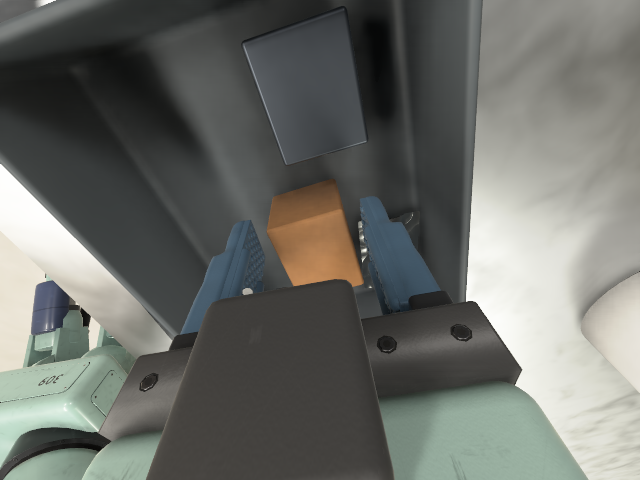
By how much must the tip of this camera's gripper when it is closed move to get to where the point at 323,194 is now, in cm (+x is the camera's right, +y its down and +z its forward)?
(0.8, -2.2, 0.9)

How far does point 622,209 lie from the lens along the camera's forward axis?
8.58 inches

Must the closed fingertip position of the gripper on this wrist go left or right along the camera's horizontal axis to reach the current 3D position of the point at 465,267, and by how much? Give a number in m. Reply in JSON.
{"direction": "right", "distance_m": 0.085}

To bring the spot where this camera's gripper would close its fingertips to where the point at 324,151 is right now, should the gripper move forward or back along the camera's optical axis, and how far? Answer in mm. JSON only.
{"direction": "back", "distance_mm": 21}

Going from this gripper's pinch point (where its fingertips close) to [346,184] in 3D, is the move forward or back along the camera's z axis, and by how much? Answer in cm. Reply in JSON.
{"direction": "forward", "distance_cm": 2.8}

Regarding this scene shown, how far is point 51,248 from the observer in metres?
0.161

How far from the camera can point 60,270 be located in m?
0.171

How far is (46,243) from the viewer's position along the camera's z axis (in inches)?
6.26

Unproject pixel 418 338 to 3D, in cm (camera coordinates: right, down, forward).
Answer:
(2.4, 2.4, 6.6)

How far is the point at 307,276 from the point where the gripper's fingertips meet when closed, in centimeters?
3.3

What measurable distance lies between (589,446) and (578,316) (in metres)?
0.506

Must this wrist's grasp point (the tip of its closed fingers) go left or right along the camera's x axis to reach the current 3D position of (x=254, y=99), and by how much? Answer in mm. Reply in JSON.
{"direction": "left", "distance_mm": 31}

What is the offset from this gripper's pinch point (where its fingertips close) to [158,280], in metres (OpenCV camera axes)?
(-0.091, 0.030, 0.005)

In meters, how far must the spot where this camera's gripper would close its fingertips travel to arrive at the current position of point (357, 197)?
0.053

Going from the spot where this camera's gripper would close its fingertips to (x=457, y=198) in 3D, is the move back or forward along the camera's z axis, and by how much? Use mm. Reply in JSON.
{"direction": "back", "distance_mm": 30}

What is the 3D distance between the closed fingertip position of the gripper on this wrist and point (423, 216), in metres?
0.086

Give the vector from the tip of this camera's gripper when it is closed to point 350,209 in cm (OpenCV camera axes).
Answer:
(2.8, -1.6, 4.0)

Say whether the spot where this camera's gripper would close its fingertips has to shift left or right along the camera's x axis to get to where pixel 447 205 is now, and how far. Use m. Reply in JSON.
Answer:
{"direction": "right", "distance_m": 0.073}

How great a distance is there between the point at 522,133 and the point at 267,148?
166 mm

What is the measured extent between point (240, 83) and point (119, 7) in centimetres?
6.8
